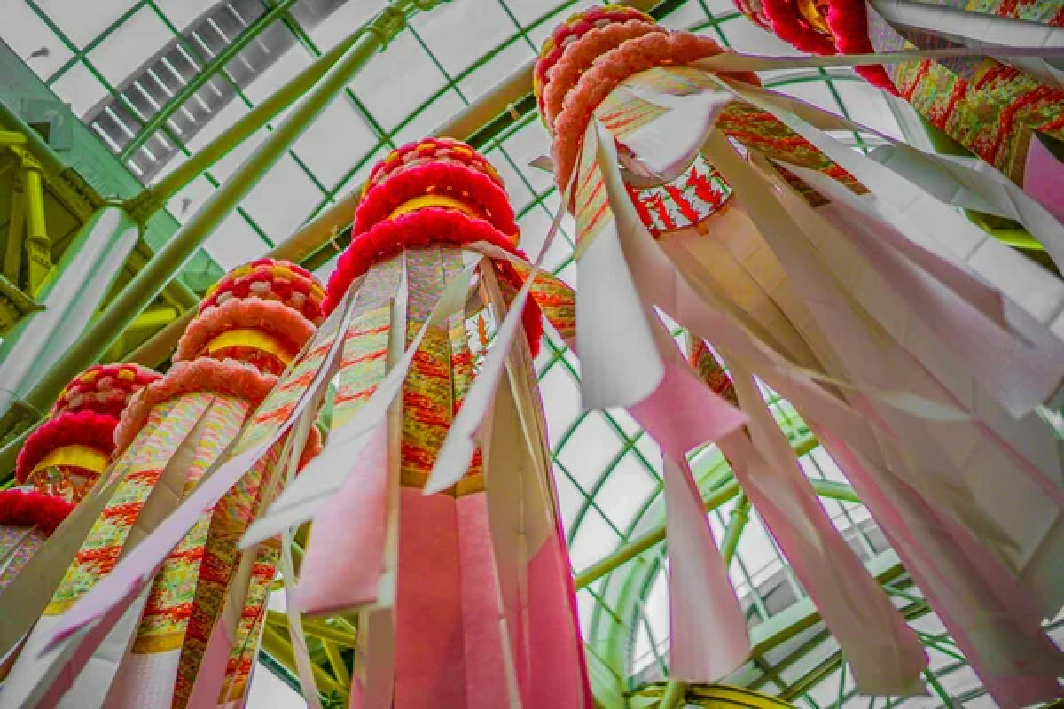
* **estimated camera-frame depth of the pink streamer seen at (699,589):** 407.0 cm.
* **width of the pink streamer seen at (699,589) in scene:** 17.0 cm.
